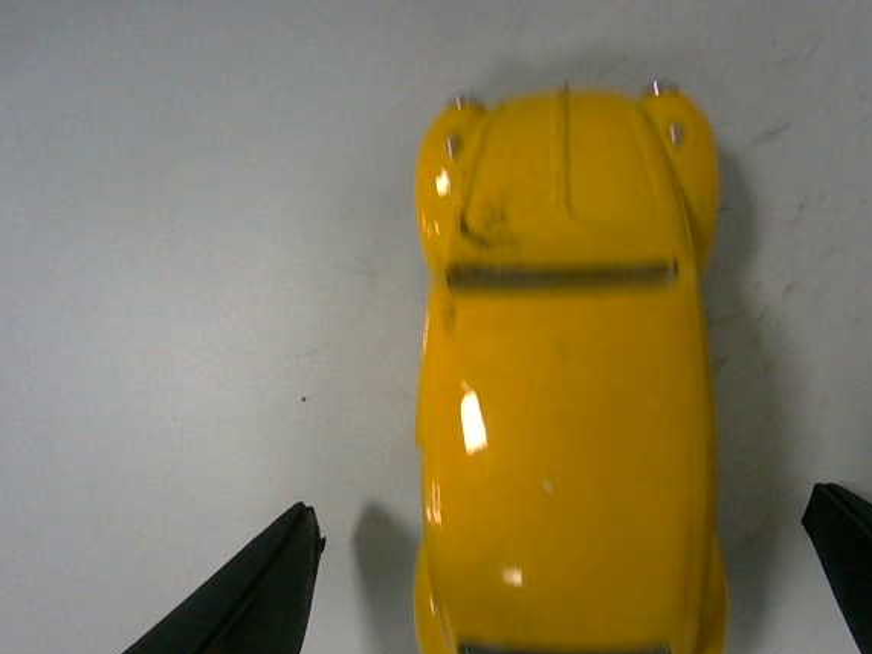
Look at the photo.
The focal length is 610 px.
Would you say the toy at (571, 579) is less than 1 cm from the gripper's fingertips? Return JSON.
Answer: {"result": false}
